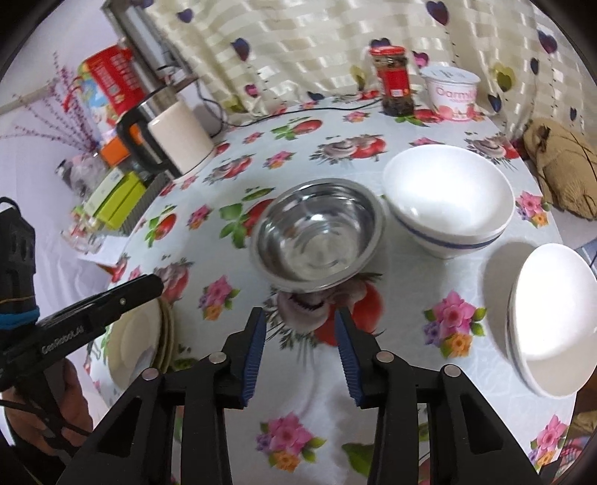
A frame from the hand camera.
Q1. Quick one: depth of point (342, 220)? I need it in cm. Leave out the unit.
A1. 23.3

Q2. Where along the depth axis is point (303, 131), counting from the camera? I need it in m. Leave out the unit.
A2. 0.408

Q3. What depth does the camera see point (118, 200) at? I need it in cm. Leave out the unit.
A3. 46.2

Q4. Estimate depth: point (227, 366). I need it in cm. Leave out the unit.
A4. 7.3

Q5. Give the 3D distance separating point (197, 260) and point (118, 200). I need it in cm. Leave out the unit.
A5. 40.1

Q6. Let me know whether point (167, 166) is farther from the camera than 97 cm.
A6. No

